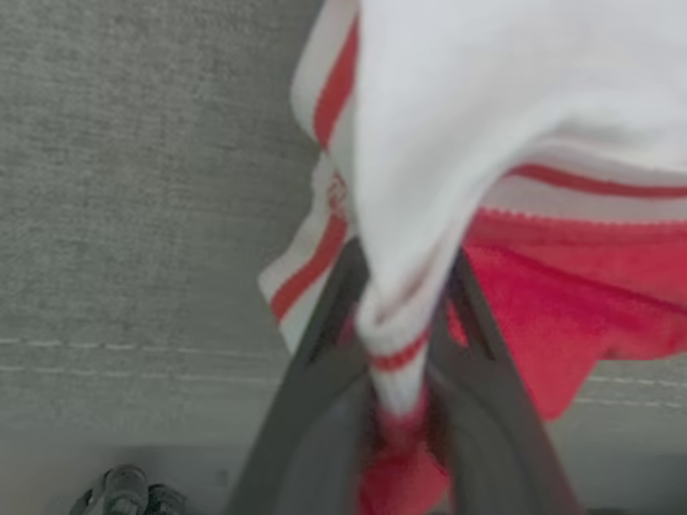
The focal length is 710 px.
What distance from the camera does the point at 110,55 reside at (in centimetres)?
12.5

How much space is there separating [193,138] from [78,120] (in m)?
0.020

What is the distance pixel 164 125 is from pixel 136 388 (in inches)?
2.29

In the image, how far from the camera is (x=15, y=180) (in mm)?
129

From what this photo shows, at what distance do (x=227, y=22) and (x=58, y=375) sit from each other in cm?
8.0

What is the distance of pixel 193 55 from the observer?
0.128 m

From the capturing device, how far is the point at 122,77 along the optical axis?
0.413 feet

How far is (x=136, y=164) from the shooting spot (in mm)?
132

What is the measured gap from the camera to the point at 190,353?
0.153 metres

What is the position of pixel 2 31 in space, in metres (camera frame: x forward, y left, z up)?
(0.120, 0.058, 0.039)

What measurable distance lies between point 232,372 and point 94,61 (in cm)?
7.1

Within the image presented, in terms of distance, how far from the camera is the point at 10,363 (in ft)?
0.476

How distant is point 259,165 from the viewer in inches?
5.45

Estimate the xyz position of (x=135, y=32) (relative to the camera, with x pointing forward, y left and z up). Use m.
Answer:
(0.125, 0.037, 0.040)

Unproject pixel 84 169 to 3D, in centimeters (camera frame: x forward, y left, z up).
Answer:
(13.0, 4.7, 1.6)

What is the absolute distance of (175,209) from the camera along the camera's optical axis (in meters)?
0.138
